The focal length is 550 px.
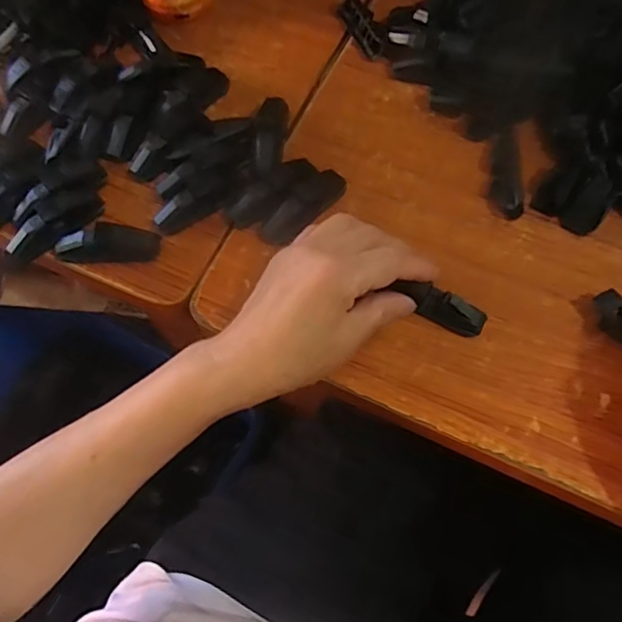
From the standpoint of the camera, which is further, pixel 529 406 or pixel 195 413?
pixel 529 406

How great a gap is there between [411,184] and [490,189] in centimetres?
5.9

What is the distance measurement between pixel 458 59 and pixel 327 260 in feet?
0.814

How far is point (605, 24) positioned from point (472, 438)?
0.341 meters

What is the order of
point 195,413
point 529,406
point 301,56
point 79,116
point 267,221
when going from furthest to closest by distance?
point 301,56, point 79,116, point 267,221, point 529,406, point 195,413

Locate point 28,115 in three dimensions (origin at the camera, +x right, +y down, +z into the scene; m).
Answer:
(-0.227, -0.158, 0.443)

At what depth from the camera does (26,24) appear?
0.475 metres

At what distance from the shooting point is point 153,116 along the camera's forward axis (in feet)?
1.438

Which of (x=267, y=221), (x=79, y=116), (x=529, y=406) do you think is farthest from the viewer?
(x=79, y=116)

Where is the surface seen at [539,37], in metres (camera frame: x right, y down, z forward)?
(0.183, -0.219, 0.440)

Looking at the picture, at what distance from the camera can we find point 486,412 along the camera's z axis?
0.348m

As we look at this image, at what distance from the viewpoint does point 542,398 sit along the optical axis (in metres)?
0.351

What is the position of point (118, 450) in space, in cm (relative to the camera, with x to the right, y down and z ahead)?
(-10.7, 7.8, 30.6)

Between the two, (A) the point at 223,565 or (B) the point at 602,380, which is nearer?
(B) the point at 602,380

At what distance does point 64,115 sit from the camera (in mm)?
441

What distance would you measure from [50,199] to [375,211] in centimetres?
23.9

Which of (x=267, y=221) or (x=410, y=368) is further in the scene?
(x=267, y=221)

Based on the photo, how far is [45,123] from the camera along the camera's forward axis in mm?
442

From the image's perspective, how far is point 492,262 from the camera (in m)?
0.398

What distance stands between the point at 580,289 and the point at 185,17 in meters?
0.406

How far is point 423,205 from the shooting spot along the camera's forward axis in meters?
0.415

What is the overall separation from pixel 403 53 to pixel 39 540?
0.437m

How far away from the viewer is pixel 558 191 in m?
0.402
